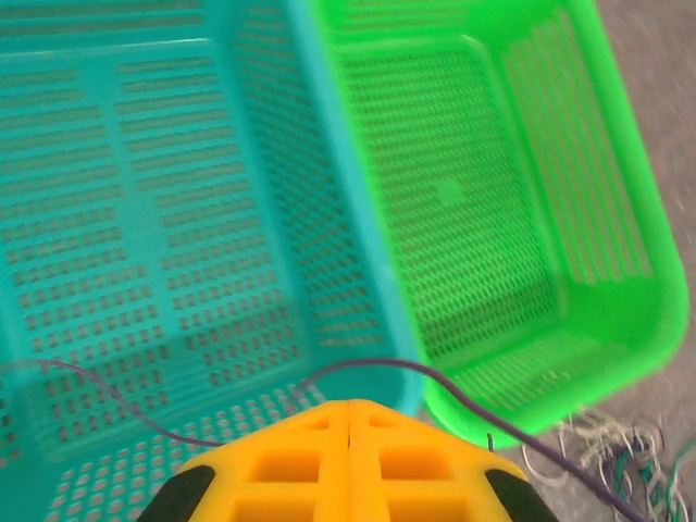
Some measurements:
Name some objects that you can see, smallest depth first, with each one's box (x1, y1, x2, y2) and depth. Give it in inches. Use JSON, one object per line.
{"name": "teal plastic basket", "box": [0, 0, 421, 522], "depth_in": 12.5}
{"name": "green plastic basket", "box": [313, 0, 687, 433], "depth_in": 16.5}
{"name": "green string", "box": [614, 450, 664, 508], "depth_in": 17.2}

